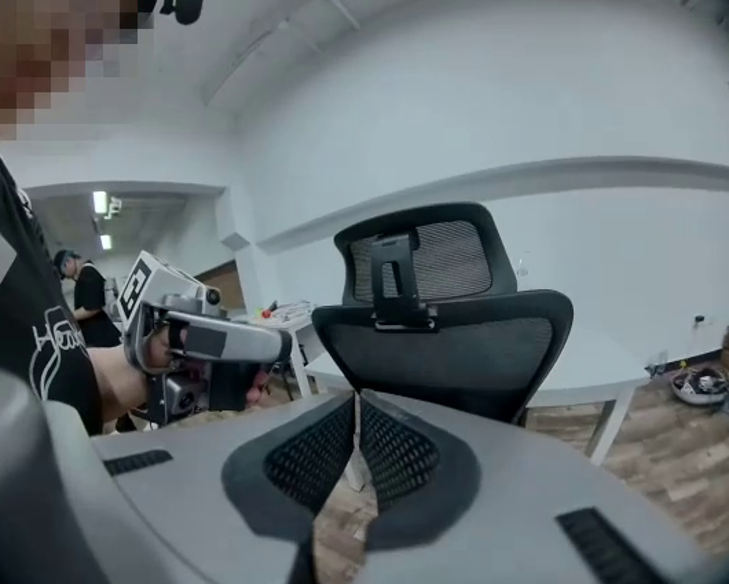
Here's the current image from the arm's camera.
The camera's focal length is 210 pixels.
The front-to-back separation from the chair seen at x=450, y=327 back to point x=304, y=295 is 1649 millimeters.
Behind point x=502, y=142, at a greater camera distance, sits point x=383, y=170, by 366 millimeters.
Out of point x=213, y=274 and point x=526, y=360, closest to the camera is point x=526, y=360.
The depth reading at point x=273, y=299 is 2129 millimeters.
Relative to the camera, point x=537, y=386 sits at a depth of 299 millimeters.
